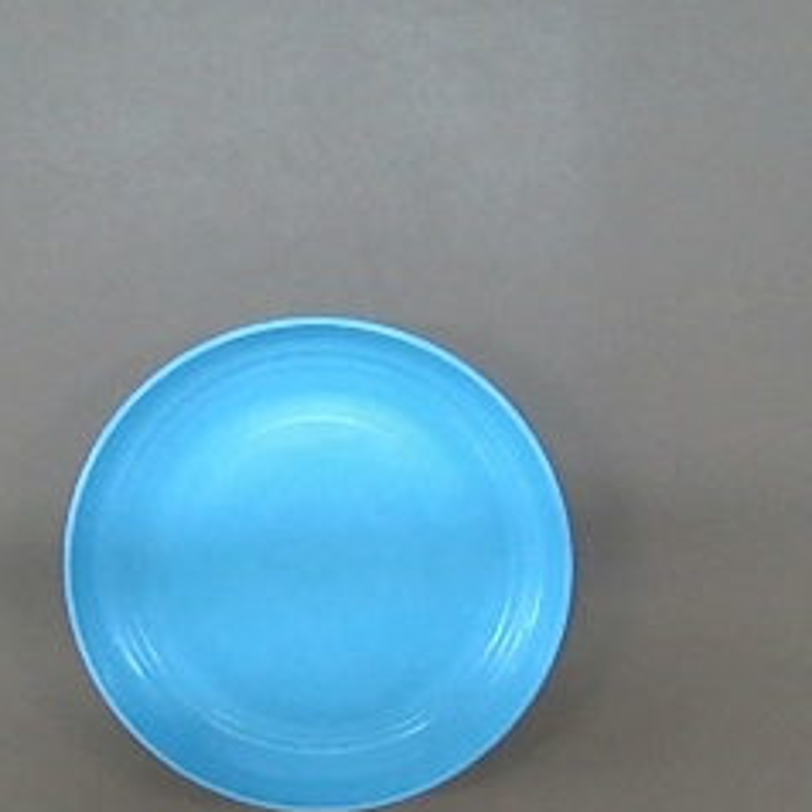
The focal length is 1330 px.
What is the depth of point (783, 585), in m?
0.542
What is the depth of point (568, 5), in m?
0.506
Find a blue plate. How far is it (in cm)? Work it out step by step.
Pixel: (315, 540)
Edges: (66, 564), (571, 564)
Size in the image = 571 - 66 = 505 px
Physical size ≈ 19.7 cm
Depth = focal length · physical size / size in the image = 1330 · 19.7 / 505 = 51.9 cm
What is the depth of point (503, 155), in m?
0.515
